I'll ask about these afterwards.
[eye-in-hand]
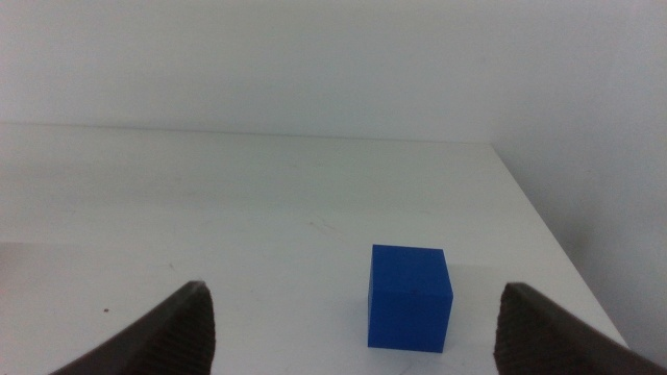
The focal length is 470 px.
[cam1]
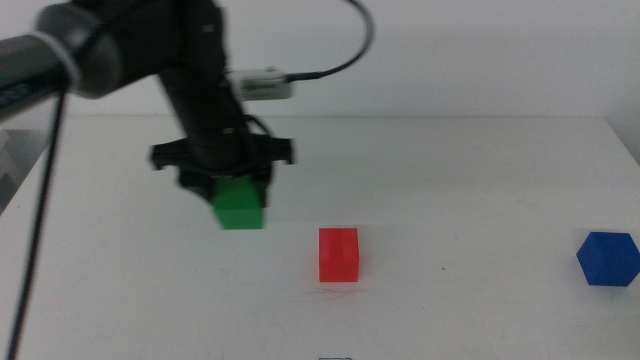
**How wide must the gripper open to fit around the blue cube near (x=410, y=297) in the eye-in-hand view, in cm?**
Approx. 5.1 centimeters.

